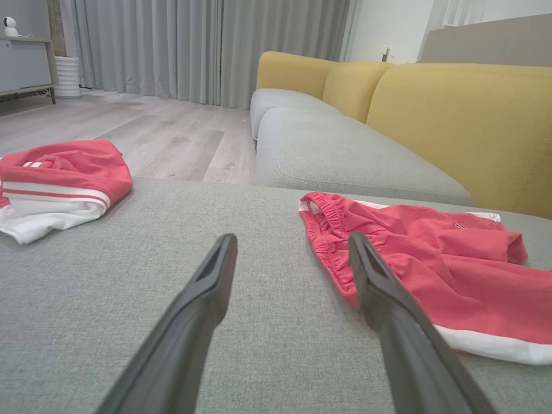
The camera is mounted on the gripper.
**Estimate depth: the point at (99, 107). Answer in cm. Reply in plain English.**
The distance between the camera and the point at (99, 107) comes out to 254.3 cm.

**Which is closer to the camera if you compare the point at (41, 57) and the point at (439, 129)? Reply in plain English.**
Comparing how far the point at (41, 57) and the point at (439, 129) are from the camera, the nearer is the point at (439, 129).

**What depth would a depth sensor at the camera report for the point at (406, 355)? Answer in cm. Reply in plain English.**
From where the picture was taken, the point at (406, 355) is about 5.9 cm away.

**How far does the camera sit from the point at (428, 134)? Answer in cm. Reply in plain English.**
The camera is separated from the point at (428, 134) by 103.3 cm.

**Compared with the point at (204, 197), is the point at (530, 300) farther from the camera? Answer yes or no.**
No

